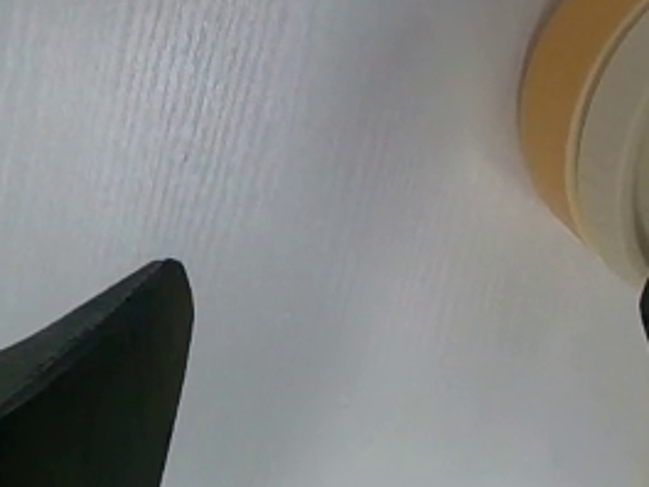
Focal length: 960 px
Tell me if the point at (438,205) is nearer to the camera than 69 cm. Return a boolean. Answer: true
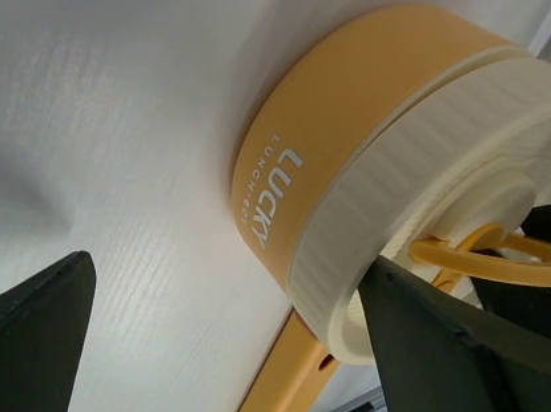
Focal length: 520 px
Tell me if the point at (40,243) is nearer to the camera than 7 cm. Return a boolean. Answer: false
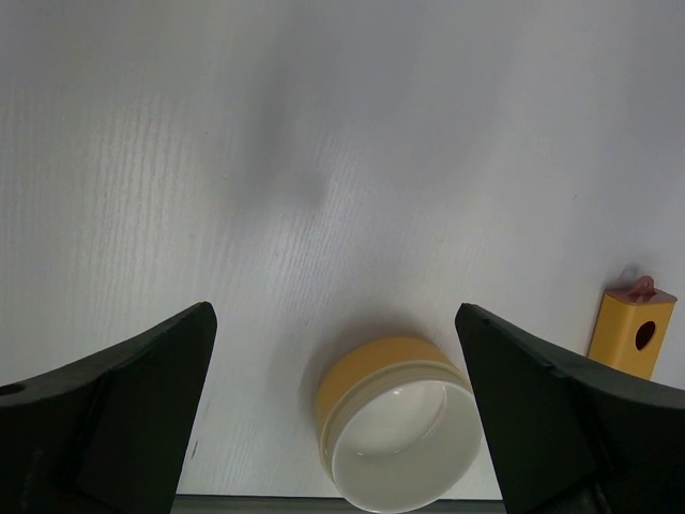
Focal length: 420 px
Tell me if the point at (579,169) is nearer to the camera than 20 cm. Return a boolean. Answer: false
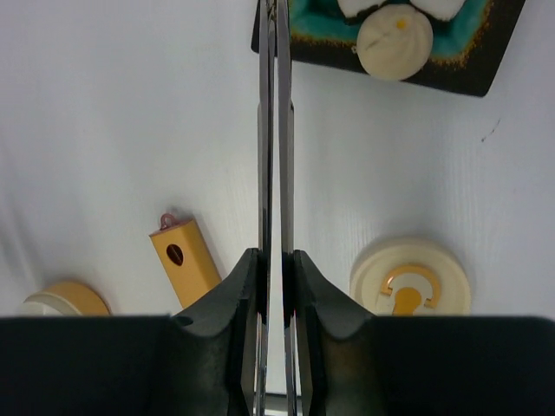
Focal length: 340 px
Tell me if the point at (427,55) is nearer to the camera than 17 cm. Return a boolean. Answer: false
